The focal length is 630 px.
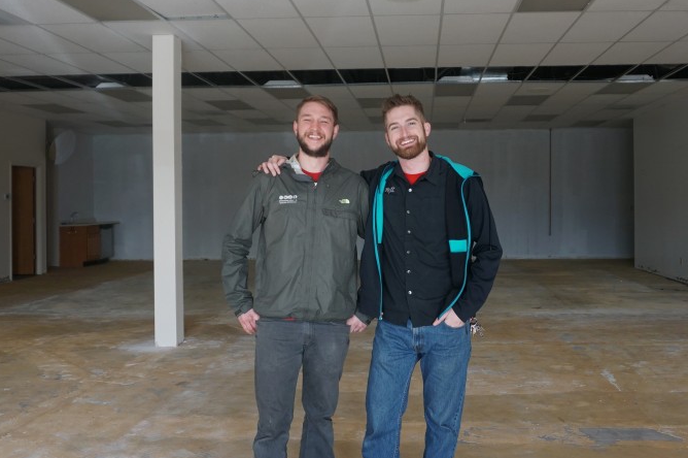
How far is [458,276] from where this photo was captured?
2265 mm

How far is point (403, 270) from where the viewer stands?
229 cm

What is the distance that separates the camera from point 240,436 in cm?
352

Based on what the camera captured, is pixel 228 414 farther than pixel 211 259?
No

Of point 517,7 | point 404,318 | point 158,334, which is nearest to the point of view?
point 404,318

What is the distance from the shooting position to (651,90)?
8.43 metres

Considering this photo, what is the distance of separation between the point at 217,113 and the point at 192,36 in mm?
5211

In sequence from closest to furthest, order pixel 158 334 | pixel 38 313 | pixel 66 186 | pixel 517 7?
pixel 517 7 → pixel 158 334 → pixel 38 313 → pixel 66 186

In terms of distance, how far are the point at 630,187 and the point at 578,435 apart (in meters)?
11.2

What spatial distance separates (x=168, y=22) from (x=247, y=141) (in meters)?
8.49

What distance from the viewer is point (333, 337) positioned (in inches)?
93.4

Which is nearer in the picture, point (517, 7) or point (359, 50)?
point (517, 7)

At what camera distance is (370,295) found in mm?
2380

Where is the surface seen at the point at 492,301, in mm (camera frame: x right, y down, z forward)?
(1914, 927, 7941)

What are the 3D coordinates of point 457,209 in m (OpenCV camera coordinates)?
(0.42, -0.07, 2.26)

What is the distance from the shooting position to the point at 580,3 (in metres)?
4.78

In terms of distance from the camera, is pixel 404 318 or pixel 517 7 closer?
pixel 404 318

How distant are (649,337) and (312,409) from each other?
14.3 feet

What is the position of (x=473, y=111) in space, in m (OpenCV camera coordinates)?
(2.26, -2.04, 10.67)

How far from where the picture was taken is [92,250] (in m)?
13.3

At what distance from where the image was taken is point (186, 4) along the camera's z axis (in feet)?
16.3

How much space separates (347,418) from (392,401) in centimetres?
152

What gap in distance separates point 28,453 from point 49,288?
7095mm
